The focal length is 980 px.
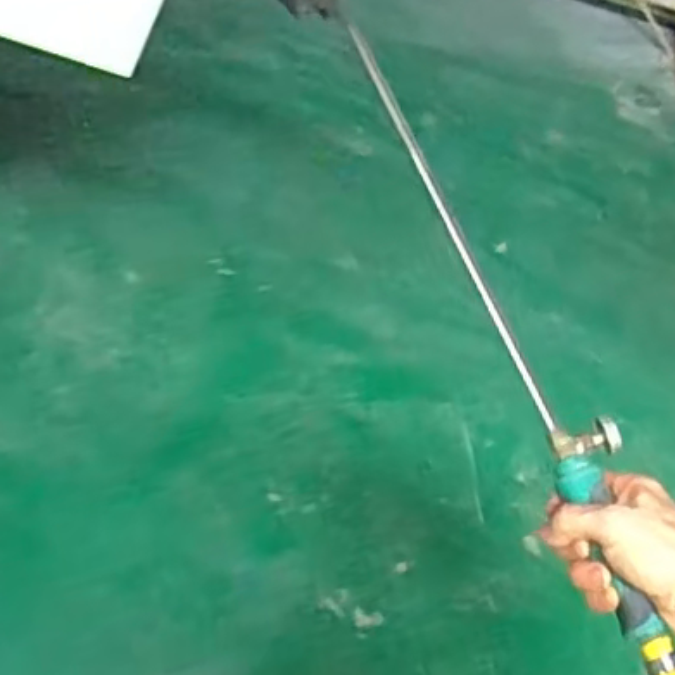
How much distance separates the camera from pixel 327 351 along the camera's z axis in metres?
1.41

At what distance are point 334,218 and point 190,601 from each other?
2.141ft

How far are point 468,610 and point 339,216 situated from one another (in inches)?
26.31

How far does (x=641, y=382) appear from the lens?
4.424 feet

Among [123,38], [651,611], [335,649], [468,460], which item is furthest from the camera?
[468,460]

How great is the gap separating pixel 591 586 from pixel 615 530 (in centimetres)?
4.5

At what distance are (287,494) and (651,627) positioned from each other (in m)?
0.70

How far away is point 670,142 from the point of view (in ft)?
5.83

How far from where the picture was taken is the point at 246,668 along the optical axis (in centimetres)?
111.6

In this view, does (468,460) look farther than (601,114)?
No

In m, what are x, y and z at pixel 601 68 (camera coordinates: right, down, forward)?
(0.503, -0.512, 1.837)

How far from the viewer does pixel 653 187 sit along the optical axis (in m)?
1.66

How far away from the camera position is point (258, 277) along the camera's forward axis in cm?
151.0

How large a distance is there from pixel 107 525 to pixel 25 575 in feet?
0.34

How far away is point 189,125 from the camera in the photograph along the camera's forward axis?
1.58 metres

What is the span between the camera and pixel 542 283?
1.46 m

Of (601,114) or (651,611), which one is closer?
(651,611)

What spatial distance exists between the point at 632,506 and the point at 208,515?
2.378 feet

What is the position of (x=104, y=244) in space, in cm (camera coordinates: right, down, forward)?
(-34.6, -13.9, 150.9)

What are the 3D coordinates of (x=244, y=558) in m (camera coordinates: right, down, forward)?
(-0.110, 0.265, 1.176)

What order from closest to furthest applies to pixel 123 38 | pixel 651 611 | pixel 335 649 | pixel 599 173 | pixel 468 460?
1. pixel 651 611
2. pixel 123 38
3. pixel 335 649
4. pixel 468 460
5. pixel 599 173

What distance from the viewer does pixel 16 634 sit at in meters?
1.10

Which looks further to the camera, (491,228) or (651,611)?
(491,228)
